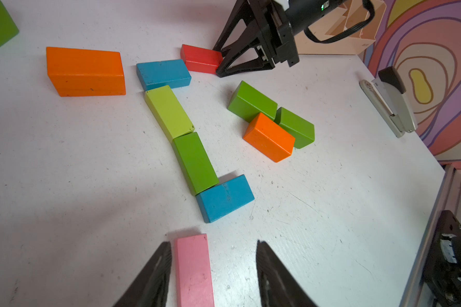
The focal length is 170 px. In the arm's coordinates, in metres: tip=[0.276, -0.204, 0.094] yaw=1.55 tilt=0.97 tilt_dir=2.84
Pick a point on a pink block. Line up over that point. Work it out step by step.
Pink block: at (192, 269)
Spot straight below the gripper: (183, 248)
Gap right in the image ≈ 0.009 m
Gap up in the image ≈ -0.015 m
Image right, in the arm's axes = (cos(yaw), sin(yaw)) = (cos(1.55), sin(1.55)) = (0.021, 1.000)
Image up, in the arm's axes = (-sin(yaw), cos(yaw)) = (-1.000, 0.021)
Move = gap right × image right + gap up × image up = 0.009 × (0.021, 1.000) + (-0.015) × (-1.000, 0.021) = (0.015, 0.009) m
New position = tip + move = (0.276, -0.204) + (0.015, 0.009) = (0.291, -0.195) m
Length of the move = √(0.015² + 0.009²) = 0.017 m
Lined up to begin with (within 0.02 m)? 0.017 < 0.02, so yes
